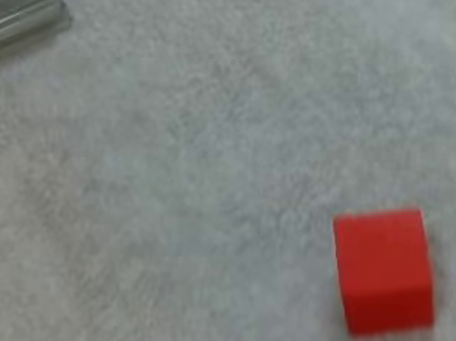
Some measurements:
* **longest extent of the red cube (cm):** 5.3
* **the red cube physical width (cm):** 3.8
